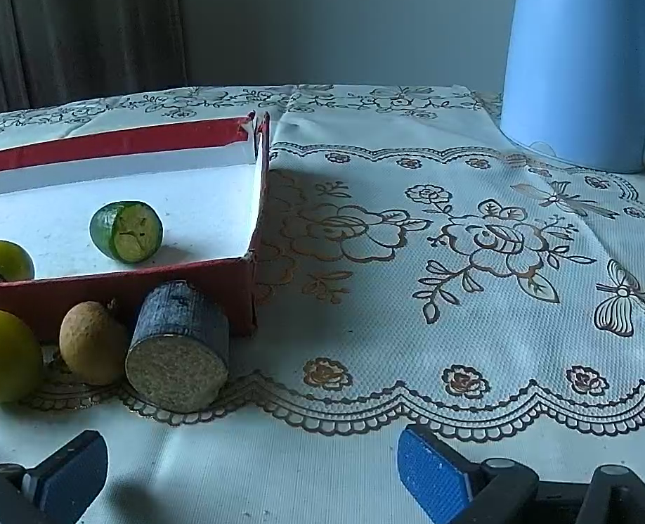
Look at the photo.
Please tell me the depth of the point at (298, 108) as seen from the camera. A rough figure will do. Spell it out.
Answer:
fifty-one centimetres
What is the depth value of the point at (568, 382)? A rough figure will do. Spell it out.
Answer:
nineteen centimetres
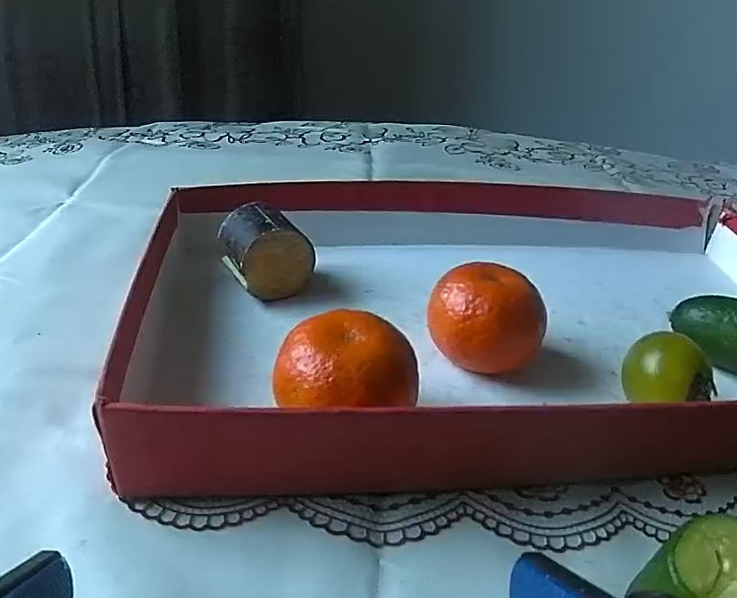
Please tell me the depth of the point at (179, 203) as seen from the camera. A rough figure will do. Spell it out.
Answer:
thirty-two centimetres
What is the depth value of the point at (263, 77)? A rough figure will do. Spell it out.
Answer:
one hundred twenty-six centimetres
